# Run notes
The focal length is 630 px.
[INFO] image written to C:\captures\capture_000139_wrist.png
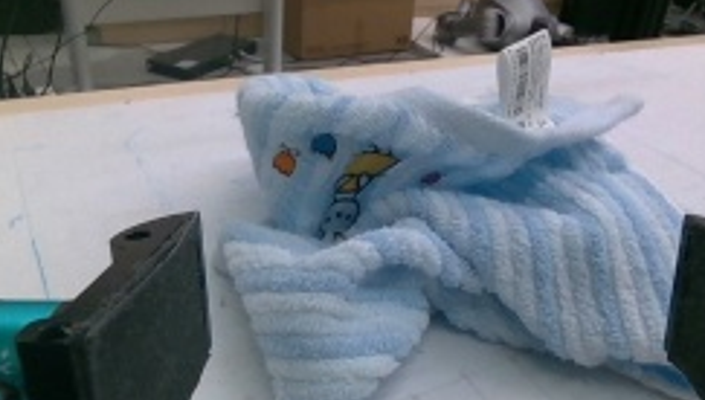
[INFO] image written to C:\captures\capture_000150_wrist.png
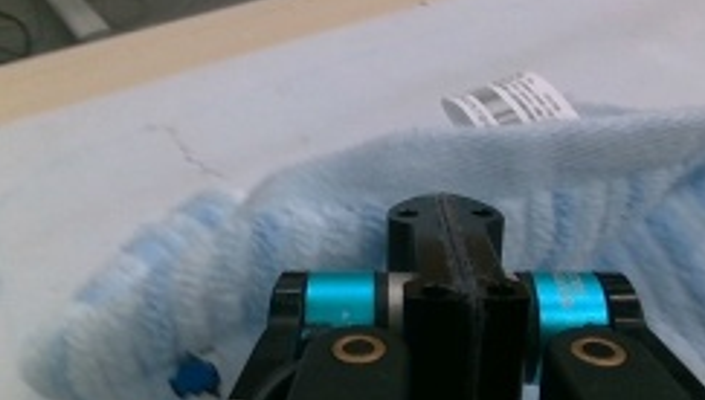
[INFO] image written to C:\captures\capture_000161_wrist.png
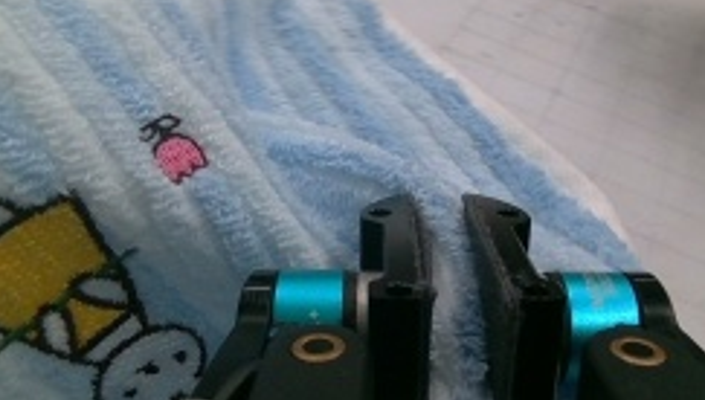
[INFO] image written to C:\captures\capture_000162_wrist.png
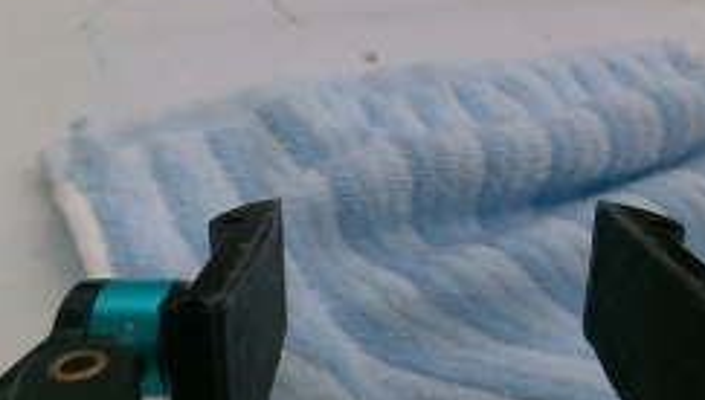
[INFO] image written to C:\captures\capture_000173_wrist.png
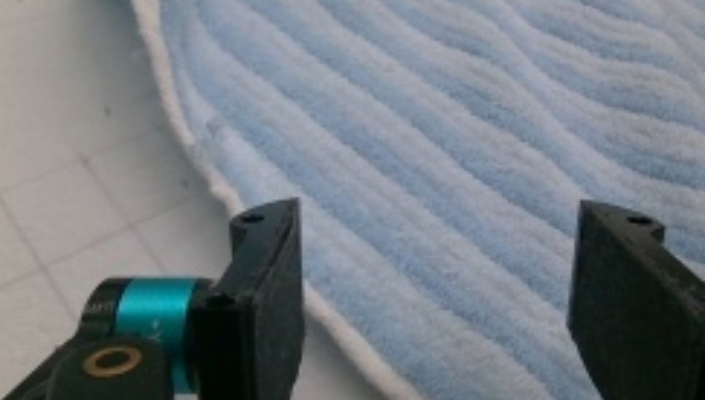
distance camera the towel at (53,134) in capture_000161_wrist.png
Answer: approx. 9.8 centimetres
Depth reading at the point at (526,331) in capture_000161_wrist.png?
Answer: approx. 8.0 centimetres
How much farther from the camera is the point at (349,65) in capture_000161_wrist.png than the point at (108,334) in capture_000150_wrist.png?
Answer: 4.3 centimetres
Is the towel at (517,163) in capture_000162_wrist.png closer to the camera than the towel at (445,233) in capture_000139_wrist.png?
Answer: yes
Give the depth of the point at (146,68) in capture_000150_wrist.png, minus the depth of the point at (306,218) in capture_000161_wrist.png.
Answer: 14.7 centimetres
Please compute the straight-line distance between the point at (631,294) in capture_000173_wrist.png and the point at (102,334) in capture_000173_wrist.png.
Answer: approx. 6.8 centimetres
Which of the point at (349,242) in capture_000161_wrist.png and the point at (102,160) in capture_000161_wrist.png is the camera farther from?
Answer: the point at (349,242) in capture_000161_wrist.png
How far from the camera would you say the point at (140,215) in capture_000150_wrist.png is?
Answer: approx. 21.3 centimetres
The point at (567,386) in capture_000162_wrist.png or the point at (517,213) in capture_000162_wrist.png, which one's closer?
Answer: the point at (567,386) in capture_000162_wrist.png
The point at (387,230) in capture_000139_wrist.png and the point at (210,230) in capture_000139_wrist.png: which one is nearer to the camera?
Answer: the point at (387,230) in capture_000139_wrist.png
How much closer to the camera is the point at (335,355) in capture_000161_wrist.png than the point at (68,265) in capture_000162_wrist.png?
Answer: 8.4 centimetres
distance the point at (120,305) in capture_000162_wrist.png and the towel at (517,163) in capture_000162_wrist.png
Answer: approx. 11.9 centimetres
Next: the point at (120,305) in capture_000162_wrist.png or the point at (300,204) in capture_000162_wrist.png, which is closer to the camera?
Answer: the point at (120,305) in capture_000162_wrist.png
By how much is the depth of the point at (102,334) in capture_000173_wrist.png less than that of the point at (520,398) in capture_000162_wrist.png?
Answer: 4.6 centimetres
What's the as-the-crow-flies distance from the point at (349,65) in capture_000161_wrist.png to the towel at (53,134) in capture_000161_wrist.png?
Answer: approx. 9.5 centimetres
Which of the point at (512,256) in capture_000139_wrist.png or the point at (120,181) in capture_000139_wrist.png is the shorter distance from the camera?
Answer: the point at (512,256) in capture_000139_wrist.png
